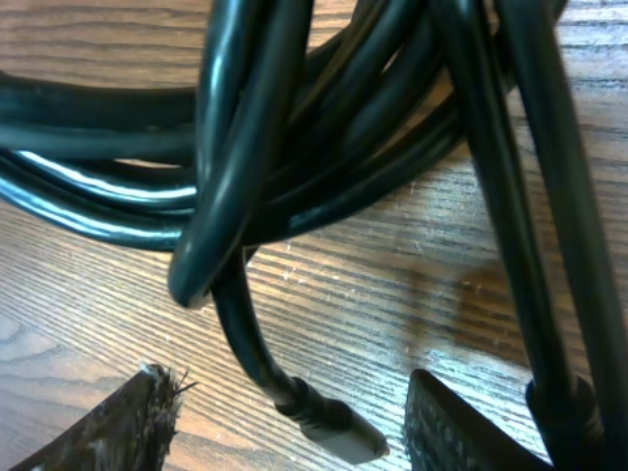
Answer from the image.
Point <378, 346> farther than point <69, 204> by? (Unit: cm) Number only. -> 6.0
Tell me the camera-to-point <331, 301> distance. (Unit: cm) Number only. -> 12.6
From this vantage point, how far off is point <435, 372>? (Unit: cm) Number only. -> 11.6
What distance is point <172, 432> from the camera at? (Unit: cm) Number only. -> 9.2
